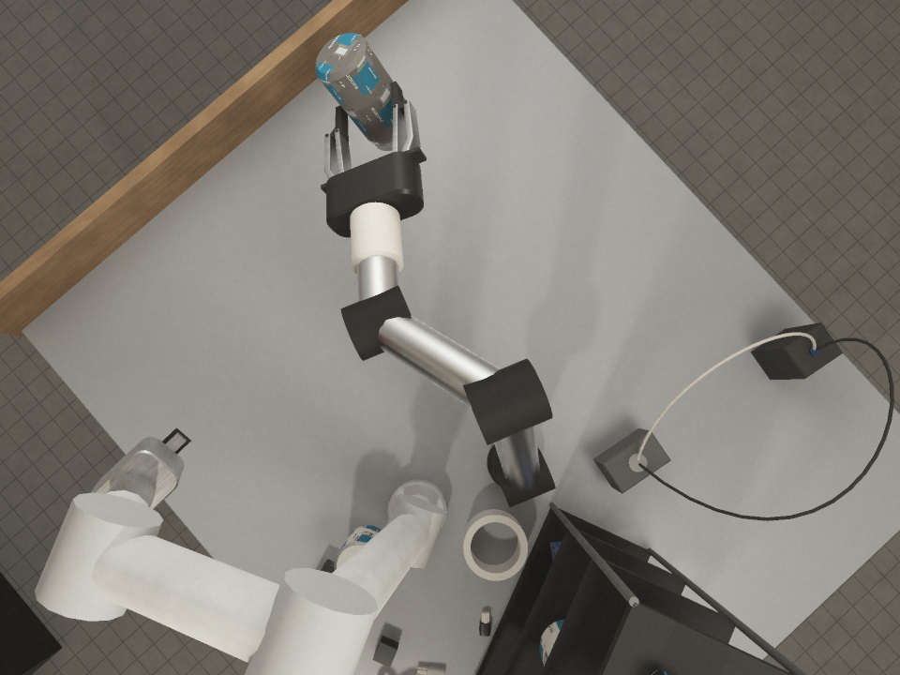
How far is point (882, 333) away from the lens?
6.019 feet

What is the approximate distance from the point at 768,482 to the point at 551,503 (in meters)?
0.35

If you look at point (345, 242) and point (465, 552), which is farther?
point (345, 242)

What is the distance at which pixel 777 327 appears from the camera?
42.77 inches

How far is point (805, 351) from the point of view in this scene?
972 millimetres

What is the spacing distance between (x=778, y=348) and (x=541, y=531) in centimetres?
45.1

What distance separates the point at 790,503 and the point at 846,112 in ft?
4.38

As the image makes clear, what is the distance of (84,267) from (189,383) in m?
0.25

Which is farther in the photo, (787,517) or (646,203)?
(646,203)

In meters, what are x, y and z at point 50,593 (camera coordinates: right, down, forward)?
(-0.298, 0.191, 0.501)

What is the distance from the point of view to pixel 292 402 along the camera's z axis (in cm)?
107.9

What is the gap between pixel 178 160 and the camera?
1020 mm

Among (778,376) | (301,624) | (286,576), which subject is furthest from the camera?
(778,376)

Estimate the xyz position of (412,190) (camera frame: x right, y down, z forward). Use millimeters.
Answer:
(-41, -164, 753)

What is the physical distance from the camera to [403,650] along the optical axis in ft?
3.45

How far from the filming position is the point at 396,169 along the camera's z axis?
761mm

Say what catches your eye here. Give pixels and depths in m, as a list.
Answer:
- jar [359,86]: 0.814 m

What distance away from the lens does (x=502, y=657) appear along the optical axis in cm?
103.8
